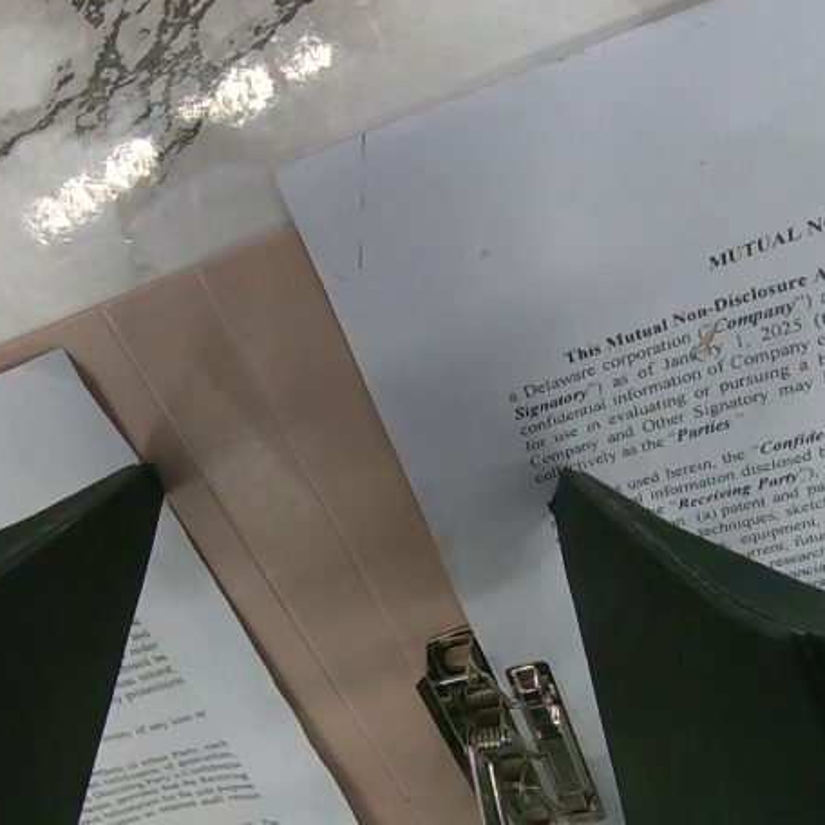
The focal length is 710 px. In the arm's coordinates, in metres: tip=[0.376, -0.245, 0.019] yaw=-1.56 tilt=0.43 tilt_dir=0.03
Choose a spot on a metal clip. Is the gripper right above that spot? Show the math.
Metal clip: at (512, 742)
Where the gripper would land: (356, 481)
Offset right in the picture ≈ 0.038 m
Offset up in the picture ≈ -0.079 m
Picture right, in the arm's axes = (cos(yaw), sin(yaw)) = (cos(-1.56), sin(-1.56)) = (0.011, -1.000)
Picture up, in the arm's axes = (-sin(yaw), cos(yaw)) = (1.000, 0.011)
Move = offset right × picture right + offset up × picture up = 0.038 × (0.011, -1.000) + (-0.079) × (1.000, 0.011) = (-0.079, -0.039) m
Goal = tip + move = (0.376, -0.245) + (-0.079, -0.039) = (0.297, -0.284) m
Length of the move = √((-0.079)² + (-0.039)²) = 0.088 m
Lined up (within 0.02 m)? 0.088 ≥ 0.02, so no
